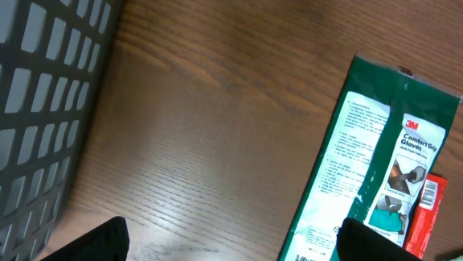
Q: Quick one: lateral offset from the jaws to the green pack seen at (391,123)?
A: Right: 0.179 m
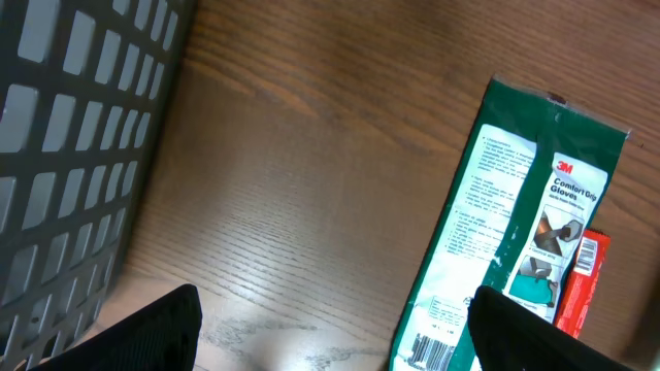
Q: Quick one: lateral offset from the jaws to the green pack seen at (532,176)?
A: Right: 0.174 m
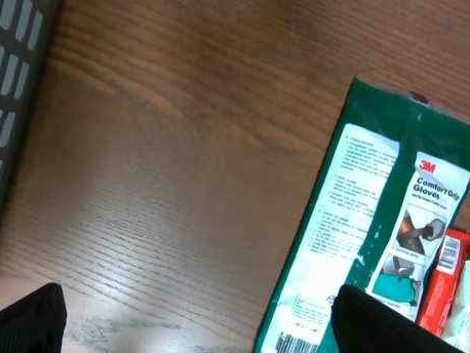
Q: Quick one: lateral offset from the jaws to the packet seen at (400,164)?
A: Right: 0.179 m
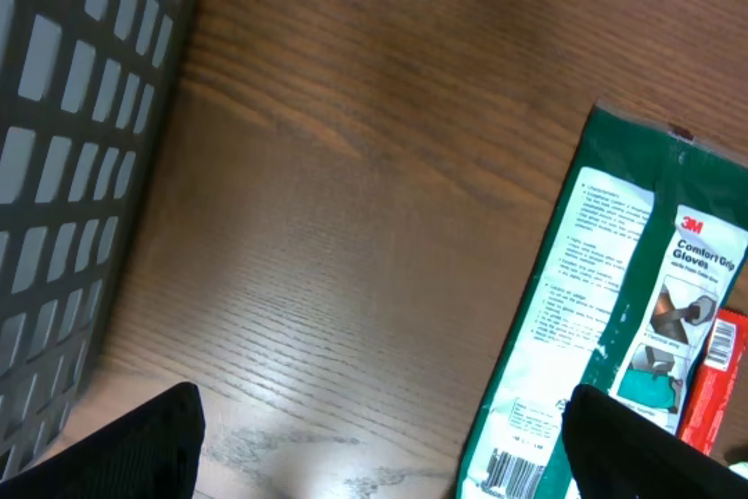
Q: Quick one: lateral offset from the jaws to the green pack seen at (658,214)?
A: Right: 0.181 m
